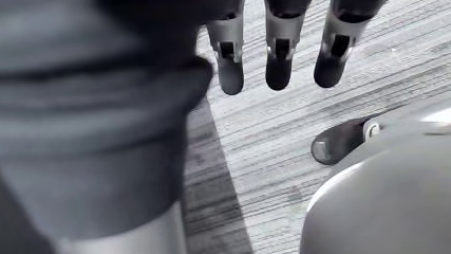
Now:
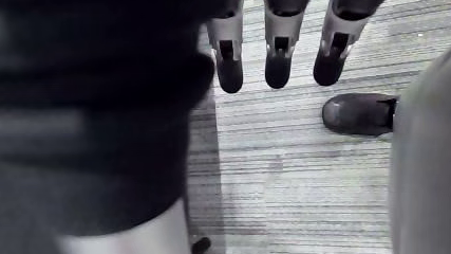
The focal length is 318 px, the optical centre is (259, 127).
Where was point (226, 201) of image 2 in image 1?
[255, 243]
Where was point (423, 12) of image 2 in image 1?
[390, 30]
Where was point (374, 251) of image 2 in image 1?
out of view
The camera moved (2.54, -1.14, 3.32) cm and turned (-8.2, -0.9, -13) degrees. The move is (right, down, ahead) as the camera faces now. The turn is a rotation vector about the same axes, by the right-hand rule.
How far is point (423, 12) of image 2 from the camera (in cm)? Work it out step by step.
Same point in image 1: (390, 30)
Lens distortion: small
Corrected for the turn = (390, 30) rotated by (8.2, 0.9, 13) degrees = (427, 12)
Shift in x = 427 − 423 = 4 px, too small to triangulate
Depth ≈ 49.7 cm
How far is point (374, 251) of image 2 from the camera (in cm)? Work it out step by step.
Same point in image 1: out of view, so can't triangulate
Depth ≈ 53.1 cm
